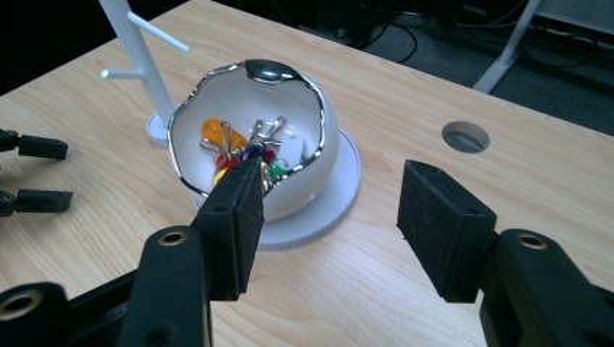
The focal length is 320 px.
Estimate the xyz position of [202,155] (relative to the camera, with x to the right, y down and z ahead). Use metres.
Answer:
(-0.098, -0.017, 0.294)

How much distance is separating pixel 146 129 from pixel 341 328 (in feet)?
0.961

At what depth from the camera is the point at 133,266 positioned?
273 millimetres

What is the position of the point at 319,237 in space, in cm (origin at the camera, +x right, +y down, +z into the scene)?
(1.1, 5.7, 27.8)

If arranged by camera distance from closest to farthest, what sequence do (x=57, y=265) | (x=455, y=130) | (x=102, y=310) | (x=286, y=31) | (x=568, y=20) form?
(x=102, y=310), (x=57, y=265), (x=455, y=130), (x=286, y=31), (x=568, y=20)

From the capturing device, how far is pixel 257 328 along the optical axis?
0.777 ft

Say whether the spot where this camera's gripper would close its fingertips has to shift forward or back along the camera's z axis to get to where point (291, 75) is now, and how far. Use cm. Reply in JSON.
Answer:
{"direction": "forward", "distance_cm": 12.2}

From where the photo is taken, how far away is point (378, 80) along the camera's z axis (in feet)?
1.357

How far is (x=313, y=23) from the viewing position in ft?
5.442

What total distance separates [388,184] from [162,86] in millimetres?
252

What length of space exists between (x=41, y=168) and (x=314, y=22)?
156.4 centimetres

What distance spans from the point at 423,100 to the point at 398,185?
0.137 metres

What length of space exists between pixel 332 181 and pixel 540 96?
1495 millimetres

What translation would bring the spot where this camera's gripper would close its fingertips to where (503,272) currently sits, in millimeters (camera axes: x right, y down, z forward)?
(32, 14, -48)

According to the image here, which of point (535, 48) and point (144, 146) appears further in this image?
point (535, 48)

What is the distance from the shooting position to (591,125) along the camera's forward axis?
1.251 m

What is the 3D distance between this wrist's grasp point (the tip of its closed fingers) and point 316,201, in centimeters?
17.5

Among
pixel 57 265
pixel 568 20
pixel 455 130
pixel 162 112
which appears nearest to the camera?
pixel 57 265

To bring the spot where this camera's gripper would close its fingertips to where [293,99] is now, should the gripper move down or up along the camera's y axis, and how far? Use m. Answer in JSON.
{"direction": "up", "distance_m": 0.076}

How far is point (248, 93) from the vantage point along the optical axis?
11.86 inches

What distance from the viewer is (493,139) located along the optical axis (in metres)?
0.340

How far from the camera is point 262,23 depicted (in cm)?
52.2

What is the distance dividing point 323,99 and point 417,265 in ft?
0.512

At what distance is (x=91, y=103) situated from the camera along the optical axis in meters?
0.419

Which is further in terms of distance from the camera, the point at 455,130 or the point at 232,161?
the point at 455,130

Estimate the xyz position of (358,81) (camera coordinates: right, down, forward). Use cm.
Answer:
(6.8, -12.1, 41.4)

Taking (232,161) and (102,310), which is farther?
(232,161)
